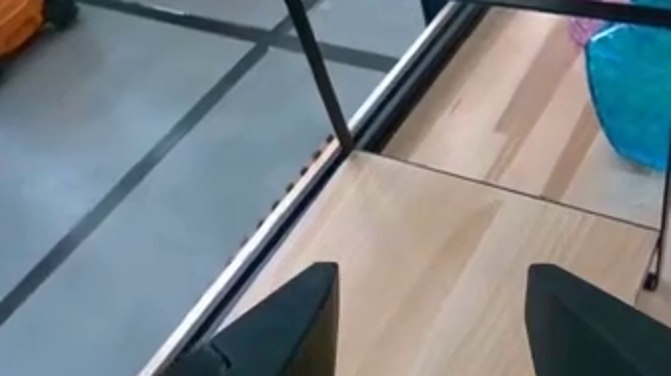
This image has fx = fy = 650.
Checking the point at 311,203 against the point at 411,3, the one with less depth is the point at 311,203.
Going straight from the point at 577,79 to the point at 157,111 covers 1.8 m.
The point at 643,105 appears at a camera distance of 0.4 m.
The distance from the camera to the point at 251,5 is 2.4 m.
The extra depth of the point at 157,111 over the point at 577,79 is 1.7 m.
